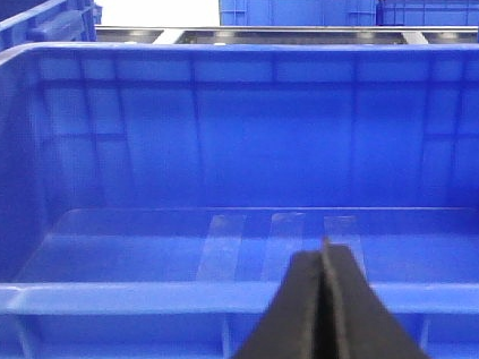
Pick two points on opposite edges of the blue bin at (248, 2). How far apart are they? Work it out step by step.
Real size ~ 42.6 cm
Edge pixels: (220, 3), (376, 3)
Size in pixels = 376 - 220 = 156 px
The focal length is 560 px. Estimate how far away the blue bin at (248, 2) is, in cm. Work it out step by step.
Distance from the camera = focal length * real size / size in pixels = 560 * 42.6 / 156 = 152.9 cm
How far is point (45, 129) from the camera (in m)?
0.486
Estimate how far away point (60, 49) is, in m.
0.468
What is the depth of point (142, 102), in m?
0.486
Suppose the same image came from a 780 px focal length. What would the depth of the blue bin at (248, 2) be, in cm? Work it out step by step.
Distance from the camera = focal length * real size / size in pixels = 780 * 42.6 / 156 = 213.0 cm
